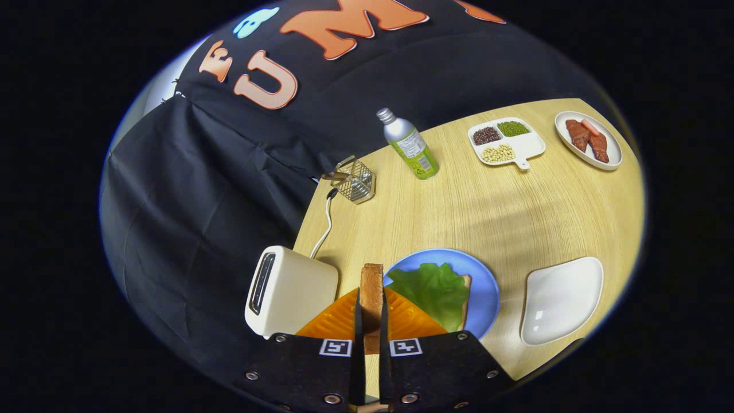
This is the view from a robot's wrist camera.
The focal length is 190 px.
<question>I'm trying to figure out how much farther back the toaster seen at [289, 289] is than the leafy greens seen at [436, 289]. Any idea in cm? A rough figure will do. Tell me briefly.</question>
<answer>6 cm behind.</answer>
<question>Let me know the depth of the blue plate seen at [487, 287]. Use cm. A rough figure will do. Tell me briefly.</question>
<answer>Roughly 20 cm.</answer>
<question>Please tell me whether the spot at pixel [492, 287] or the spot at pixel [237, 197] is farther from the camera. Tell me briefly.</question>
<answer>It's the spot at pixel [237, 197].</answer>
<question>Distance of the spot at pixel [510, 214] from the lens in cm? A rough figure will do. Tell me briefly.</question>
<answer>Maybe 25 cm.</answer>
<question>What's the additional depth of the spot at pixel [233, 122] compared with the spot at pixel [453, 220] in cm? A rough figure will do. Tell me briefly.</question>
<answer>Around 37 cm deeper.</answer>
